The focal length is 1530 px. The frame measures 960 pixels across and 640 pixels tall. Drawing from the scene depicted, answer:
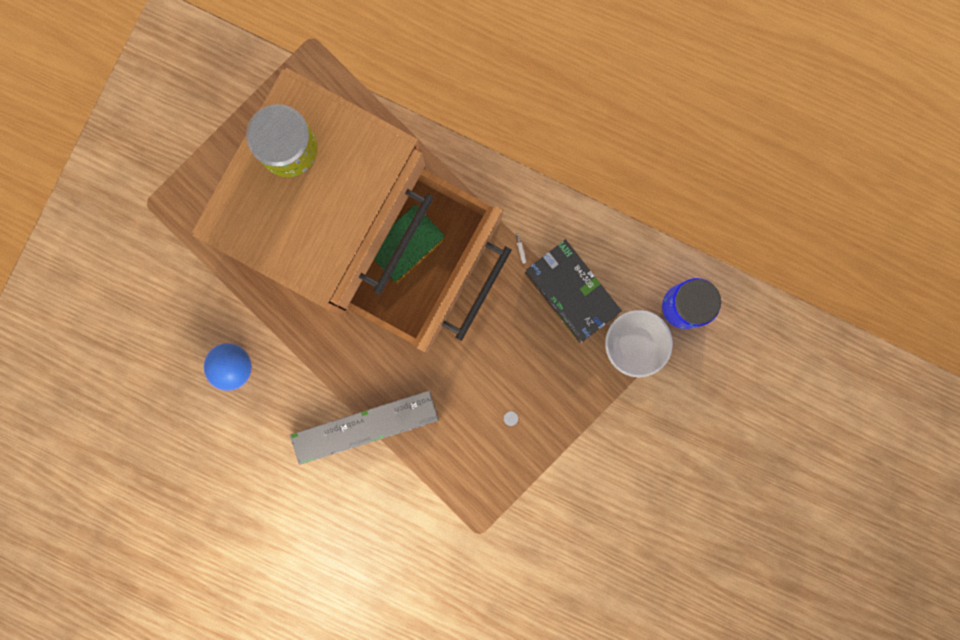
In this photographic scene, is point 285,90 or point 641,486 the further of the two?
point 641,486

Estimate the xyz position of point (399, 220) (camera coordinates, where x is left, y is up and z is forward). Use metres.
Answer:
(0.112, 0.139, 2.137)

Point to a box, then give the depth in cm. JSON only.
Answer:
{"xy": [364, 427], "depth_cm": 213.9}

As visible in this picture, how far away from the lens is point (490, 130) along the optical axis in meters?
2.85

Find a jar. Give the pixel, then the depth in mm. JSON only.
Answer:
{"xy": [691, 303], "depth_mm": 2039}

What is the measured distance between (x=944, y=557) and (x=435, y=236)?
2.793ft

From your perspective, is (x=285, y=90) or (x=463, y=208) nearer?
(x=285, y=90)

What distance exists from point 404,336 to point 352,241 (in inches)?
8.14

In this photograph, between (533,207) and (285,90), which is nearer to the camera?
(285,90)

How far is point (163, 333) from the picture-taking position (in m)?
2.18

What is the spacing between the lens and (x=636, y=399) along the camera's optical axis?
2.18 m

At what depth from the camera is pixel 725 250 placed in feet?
9.32

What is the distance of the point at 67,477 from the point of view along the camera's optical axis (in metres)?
2.17

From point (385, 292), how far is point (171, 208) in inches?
12.97

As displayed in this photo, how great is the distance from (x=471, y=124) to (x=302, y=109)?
0.95m

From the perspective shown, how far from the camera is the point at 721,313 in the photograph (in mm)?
2183

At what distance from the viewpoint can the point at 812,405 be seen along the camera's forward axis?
217.9 cm

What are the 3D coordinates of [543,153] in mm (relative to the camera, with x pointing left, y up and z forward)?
(-118, 309, 2846)

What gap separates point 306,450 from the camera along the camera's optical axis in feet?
7.01
